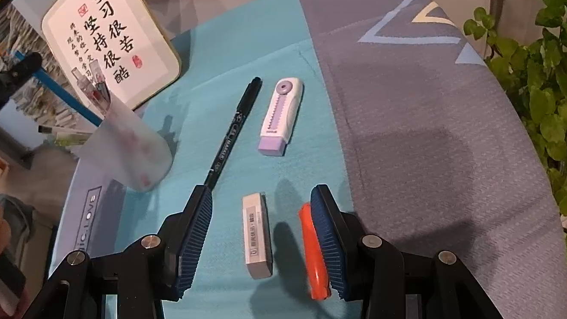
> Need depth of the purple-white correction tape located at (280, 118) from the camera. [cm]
Roughly 22.5 cm.
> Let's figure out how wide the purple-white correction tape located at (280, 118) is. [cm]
Best guess: 2.6 cm.
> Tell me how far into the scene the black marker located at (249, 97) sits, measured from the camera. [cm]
27.1 cm.
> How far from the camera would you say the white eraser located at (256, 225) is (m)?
I'd say 0.181 m.
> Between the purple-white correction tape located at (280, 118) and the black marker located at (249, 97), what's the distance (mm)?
59 mm or so.
